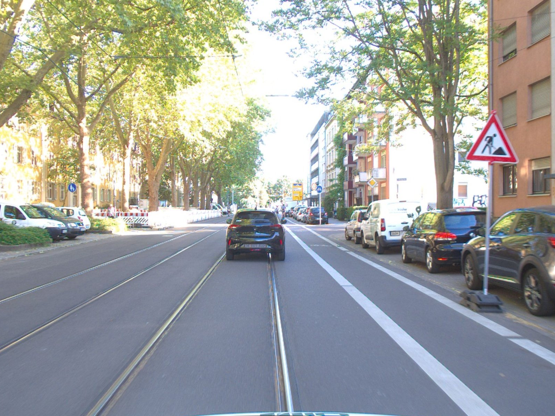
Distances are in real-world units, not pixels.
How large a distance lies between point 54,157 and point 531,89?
49263 millimetres

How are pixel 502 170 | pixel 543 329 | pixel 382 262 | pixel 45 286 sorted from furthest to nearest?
1. pixel 502 170
2. pixel 382 262
3. pixel 45 286
4. pixel 543 329

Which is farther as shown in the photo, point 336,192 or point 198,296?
point 336,192

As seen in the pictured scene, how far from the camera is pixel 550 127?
21192 millimetres

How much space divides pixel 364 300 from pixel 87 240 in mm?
20294

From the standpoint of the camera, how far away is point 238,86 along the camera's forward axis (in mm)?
51497

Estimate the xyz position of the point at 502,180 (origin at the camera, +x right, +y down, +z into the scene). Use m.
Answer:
(10.33, -1.19, 25.72)

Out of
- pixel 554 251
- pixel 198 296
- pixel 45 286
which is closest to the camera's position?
pixel 554 251

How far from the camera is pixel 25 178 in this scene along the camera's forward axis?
51453mm

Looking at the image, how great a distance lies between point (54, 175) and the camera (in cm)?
5397

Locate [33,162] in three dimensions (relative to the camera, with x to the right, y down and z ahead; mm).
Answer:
(-23200, -4129, 53057)

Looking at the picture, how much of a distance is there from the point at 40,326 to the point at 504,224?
300 inches

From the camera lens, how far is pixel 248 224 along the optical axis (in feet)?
49.7

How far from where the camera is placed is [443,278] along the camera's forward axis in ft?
40.2

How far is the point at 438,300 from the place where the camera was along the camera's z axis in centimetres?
947

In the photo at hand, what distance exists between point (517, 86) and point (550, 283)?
59.5ft

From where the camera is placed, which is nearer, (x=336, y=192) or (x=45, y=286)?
(x=45, y=286)

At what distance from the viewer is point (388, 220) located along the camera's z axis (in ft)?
61.7

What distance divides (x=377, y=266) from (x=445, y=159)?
1340 cm

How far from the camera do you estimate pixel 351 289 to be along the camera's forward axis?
10544mm

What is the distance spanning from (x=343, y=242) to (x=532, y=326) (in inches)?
699

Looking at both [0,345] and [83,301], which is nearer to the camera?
[0,345]

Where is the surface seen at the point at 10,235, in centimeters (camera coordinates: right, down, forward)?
(-986, 98, 2070)
